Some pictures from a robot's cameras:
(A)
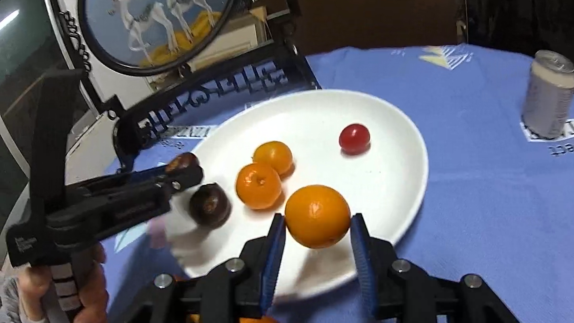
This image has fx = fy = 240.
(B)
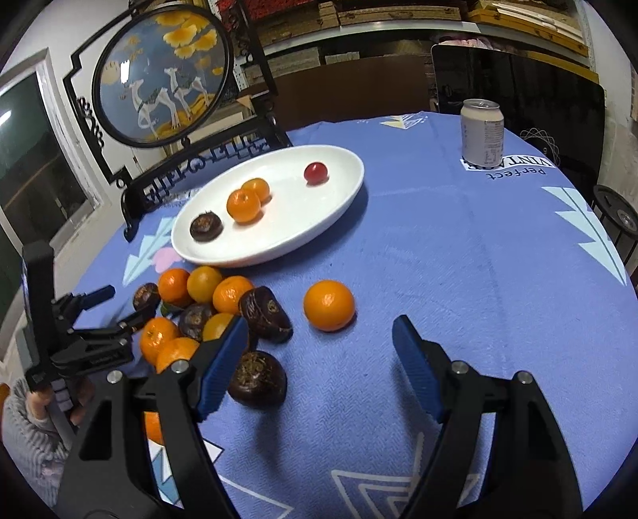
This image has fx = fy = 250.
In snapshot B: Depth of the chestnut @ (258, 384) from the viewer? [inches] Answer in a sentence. The chestnut @ (258, 384) appears at a camera distance of 5.2 inches.
